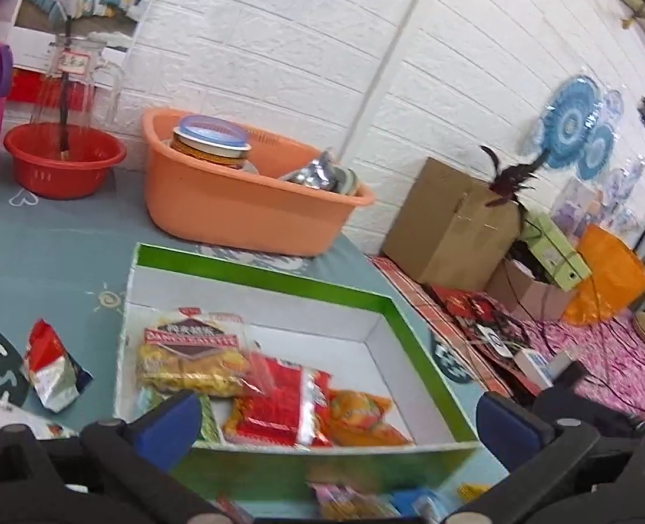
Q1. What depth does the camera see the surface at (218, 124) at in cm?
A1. 59.7 cm

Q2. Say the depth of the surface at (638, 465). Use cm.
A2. 6.3 cm

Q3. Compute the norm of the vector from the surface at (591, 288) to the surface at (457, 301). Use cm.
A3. 54.6 cm

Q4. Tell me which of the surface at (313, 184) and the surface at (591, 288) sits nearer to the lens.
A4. the surface at (313, 184)

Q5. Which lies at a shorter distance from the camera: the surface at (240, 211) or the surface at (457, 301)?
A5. the surface at (240, 211)

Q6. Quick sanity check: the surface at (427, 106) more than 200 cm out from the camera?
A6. no

